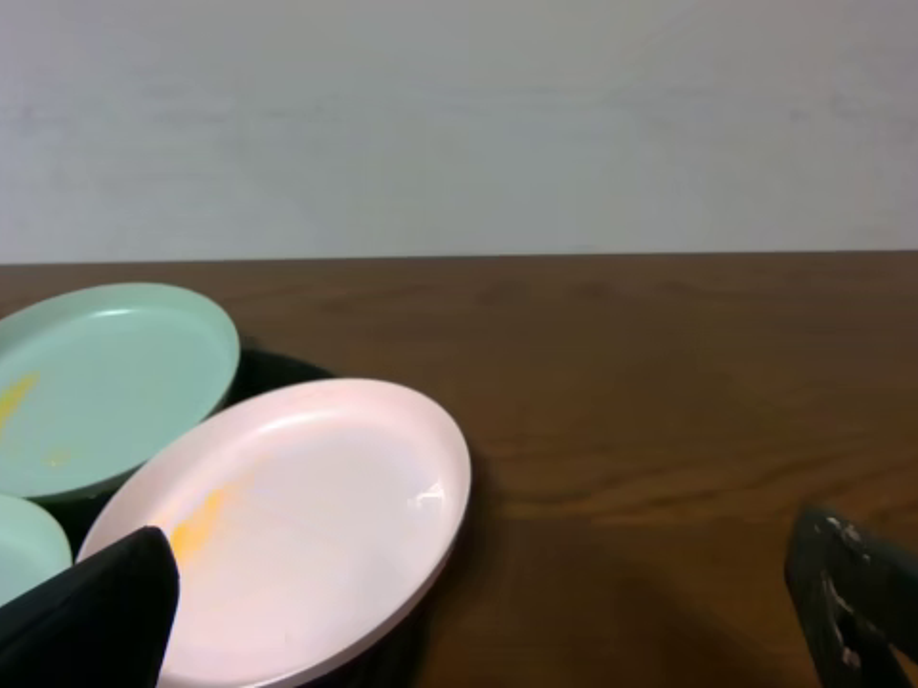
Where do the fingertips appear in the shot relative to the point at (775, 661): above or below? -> above
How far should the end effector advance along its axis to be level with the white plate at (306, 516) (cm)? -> 17.0 cm
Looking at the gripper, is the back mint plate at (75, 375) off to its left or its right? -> left
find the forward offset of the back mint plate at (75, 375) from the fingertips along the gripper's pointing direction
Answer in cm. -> 28.5 cm
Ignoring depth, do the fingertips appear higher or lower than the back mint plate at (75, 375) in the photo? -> lower
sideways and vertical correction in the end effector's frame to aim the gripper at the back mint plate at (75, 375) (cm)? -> left by 25.7 cm; down by 11.7 cm
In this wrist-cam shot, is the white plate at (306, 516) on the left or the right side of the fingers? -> left
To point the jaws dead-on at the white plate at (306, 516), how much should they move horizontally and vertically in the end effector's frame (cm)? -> left by 7.8 cm; down by 13.5 cm
